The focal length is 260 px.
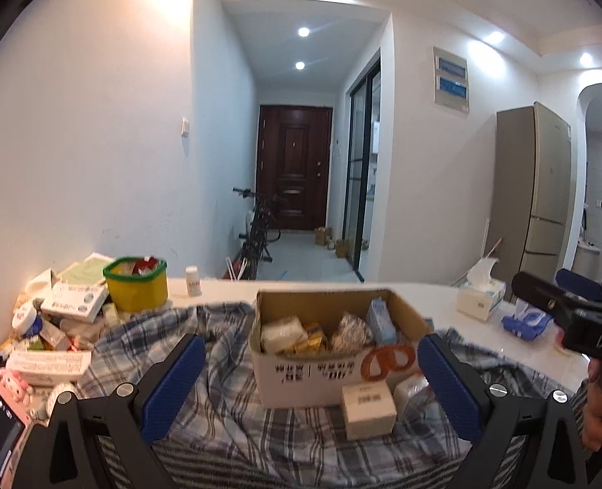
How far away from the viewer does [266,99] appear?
3752mm

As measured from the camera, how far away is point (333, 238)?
3.771m

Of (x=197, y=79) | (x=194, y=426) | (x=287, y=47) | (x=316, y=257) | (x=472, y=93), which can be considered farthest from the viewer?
(x=316, y=257)

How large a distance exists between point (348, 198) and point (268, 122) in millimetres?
1997

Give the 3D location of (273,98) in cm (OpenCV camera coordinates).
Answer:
(-46.9, -244.0, 375.8)

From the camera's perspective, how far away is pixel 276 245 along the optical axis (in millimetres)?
3592

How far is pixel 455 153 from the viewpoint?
152.8cm

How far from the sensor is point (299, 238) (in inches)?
156.68

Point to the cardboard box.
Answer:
(325,350)

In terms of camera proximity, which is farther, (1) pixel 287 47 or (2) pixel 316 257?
(2) pixel 316 257

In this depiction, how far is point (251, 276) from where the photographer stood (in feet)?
6.659

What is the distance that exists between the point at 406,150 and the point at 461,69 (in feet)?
3.026

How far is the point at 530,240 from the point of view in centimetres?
120.4

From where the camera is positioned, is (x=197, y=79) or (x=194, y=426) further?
(x=197, y=79)

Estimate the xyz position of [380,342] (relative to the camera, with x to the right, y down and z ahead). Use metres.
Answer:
(0.101, 0.125, 0.298)

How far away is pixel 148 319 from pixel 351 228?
110.33 inches

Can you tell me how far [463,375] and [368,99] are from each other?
2844mm

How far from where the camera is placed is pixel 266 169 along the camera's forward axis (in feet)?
13.503
